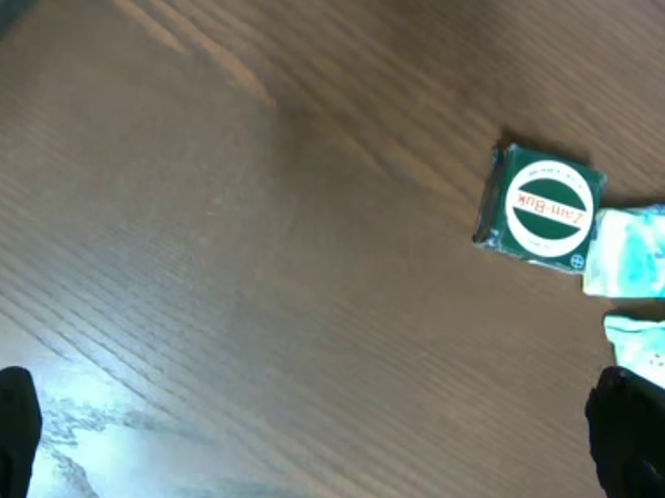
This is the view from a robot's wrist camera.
Measure the gap from the fingertips to the green packet at (x=540, y=199).
1. 117.8 cm
2. 244.9 cm
3. 56.7 cm
4. 27.3 cm
=> 4.
Tell me whether the jaws would still fall short of the teal packet at (x=650, y=259) once pushed 28 cm along their axis.
1. Yes
2. No
=> 2.
Is the teal packet at (x=650, y=259) located at the right of the gripper, in this picture?
1. No
2. Yes
=> 2.
